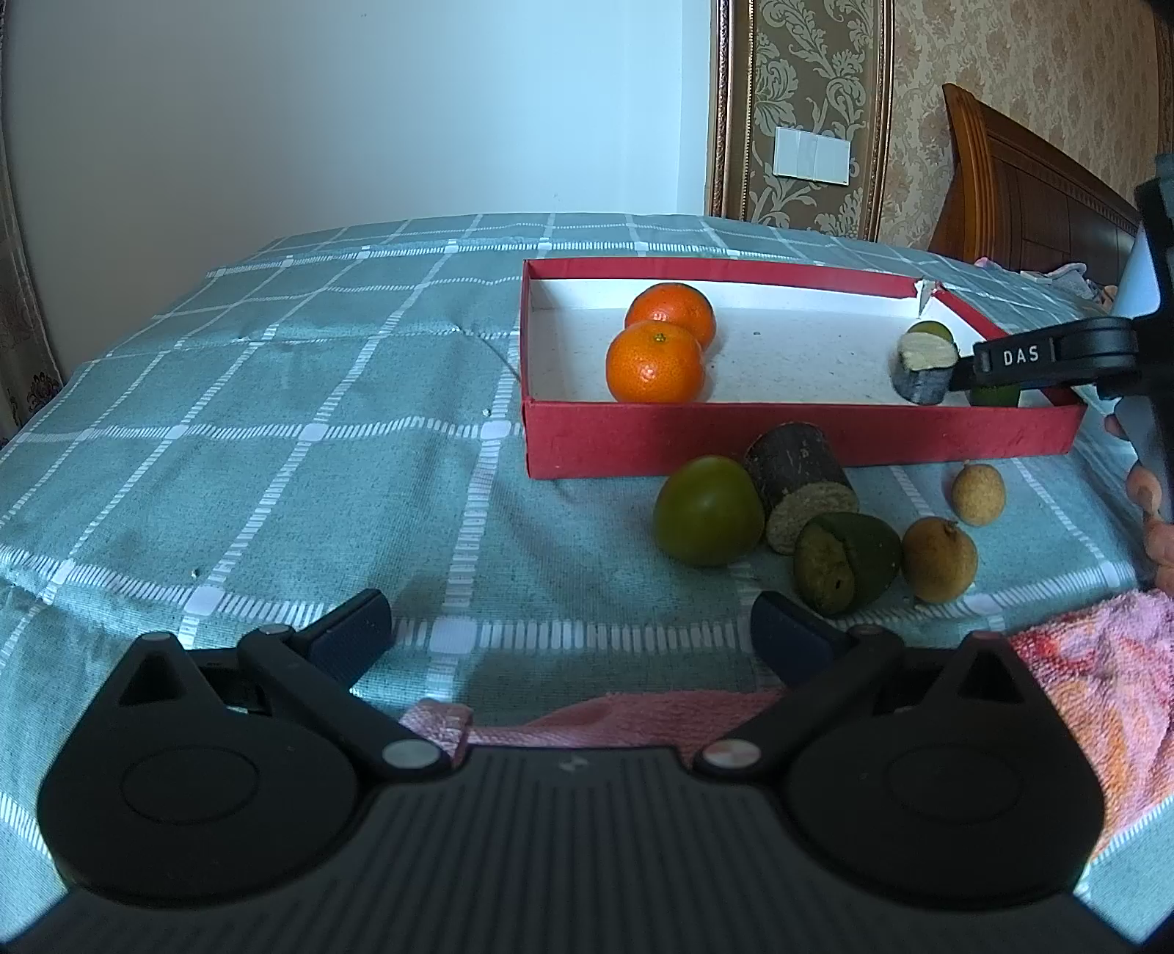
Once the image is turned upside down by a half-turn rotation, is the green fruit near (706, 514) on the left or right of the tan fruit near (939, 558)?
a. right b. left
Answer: a
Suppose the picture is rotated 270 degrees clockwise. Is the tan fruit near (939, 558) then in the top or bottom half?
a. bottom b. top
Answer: b
